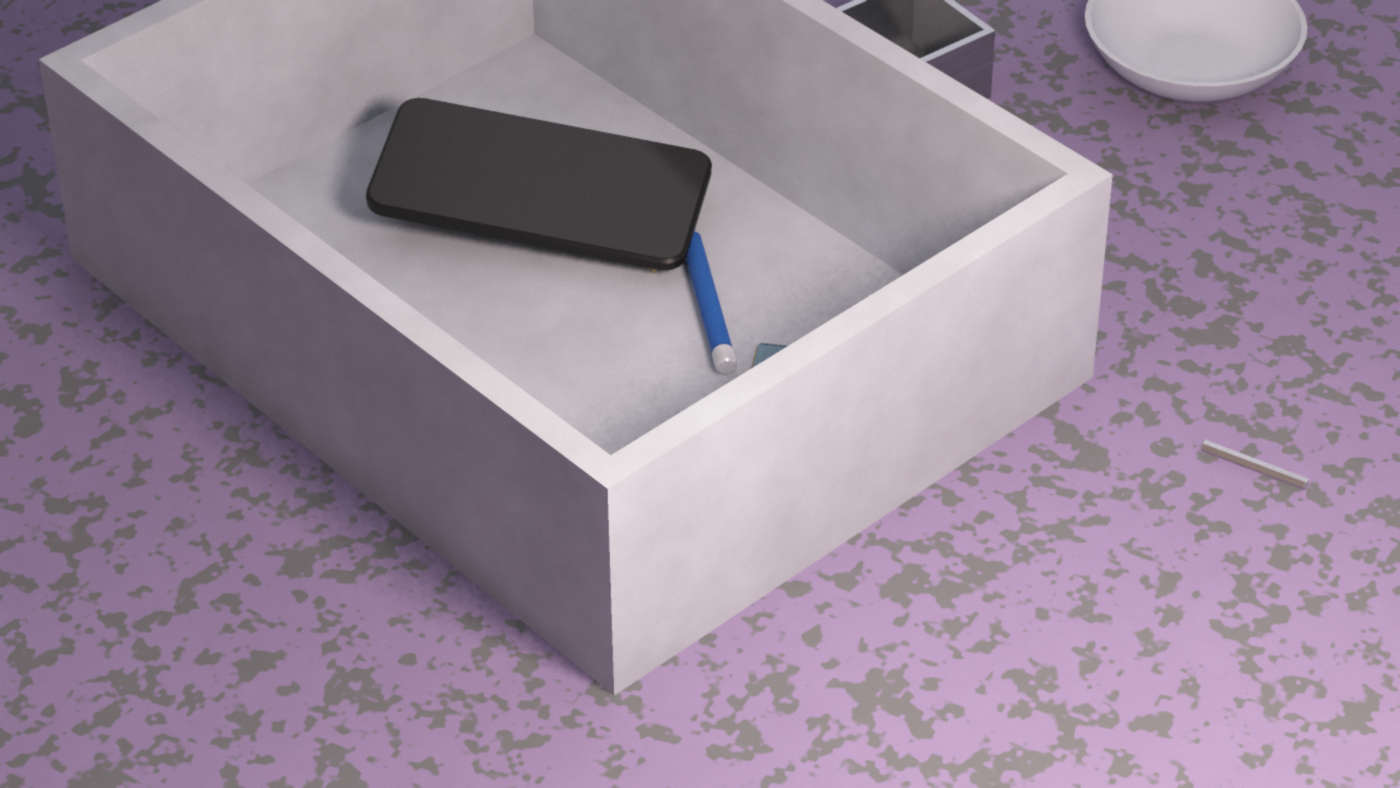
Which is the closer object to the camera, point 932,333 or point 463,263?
point 932,333

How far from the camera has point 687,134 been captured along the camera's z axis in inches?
67.00

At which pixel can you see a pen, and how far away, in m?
(710,307), 1.583 m

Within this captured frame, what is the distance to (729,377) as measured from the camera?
1561 mm

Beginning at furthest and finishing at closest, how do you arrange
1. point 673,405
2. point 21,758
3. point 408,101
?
point 408,101
point 673,405
point 21,758

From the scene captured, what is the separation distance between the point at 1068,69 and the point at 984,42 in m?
0.067

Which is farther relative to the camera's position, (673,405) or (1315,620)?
(673,405)

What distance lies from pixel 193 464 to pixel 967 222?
0.375 m

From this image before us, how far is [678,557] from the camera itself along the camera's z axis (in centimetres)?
139.4

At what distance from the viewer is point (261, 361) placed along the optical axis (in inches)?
59.98

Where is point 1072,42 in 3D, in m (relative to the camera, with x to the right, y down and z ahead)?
(0.197, -0.186, 1.765)

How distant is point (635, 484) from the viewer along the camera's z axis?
1.345 m

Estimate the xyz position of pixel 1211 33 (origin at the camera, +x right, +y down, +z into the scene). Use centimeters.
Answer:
(27.1, -19.1, 176.4)

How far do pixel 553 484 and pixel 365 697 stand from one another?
0.430 feet

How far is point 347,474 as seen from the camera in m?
1.510

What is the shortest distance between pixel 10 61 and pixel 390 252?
0.268m

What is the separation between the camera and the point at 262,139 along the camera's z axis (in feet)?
5.460

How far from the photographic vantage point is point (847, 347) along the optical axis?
1.404 meters
